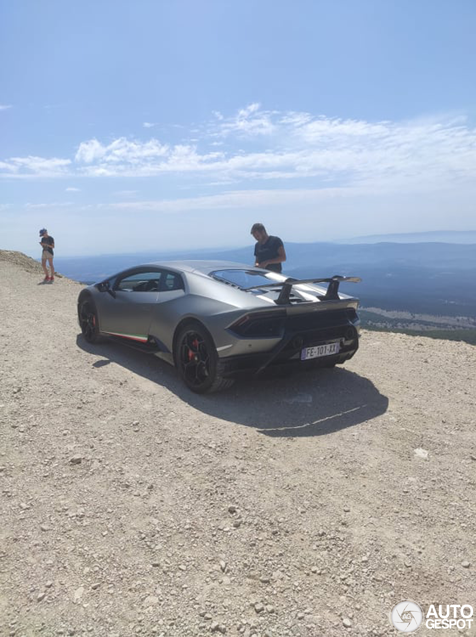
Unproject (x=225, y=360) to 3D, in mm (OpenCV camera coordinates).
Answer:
(-125, 424, 4168)

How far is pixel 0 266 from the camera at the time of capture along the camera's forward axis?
17.5 metres

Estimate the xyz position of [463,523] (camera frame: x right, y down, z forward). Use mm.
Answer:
(1443, 1312, 2633)

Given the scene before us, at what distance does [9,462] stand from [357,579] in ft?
8.99

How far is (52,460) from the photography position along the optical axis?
132 inches

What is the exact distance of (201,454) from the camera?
342cm

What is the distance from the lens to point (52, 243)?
48.4ft

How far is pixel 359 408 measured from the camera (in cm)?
437

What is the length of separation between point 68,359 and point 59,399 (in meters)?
1.42

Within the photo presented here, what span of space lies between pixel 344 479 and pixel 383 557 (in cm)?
76

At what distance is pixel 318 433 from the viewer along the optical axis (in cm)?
381

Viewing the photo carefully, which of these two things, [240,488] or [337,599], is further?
[240,488]

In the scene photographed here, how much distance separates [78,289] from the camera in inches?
556

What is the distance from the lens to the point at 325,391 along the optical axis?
4.75 meters

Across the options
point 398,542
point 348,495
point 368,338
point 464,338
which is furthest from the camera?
point 464,338

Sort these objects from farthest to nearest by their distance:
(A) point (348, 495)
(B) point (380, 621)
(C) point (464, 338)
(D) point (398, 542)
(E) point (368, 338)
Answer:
(C) point (464, 338), (E) point (368, 338), (A) point (348, 495), (D) point (398, 542), (B) point (380, 621)

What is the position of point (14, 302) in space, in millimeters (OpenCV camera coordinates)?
(-5642, -409, 10383)

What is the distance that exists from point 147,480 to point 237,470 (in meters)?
0.69

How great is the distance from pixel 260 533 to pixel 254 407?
5.99 feet

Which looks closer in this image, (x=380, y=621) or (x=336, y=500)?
(x=380, y=621)

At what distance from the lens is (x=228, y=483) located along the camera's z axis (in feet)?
9.96

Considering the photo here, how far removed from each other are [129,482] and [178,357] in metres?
1.87
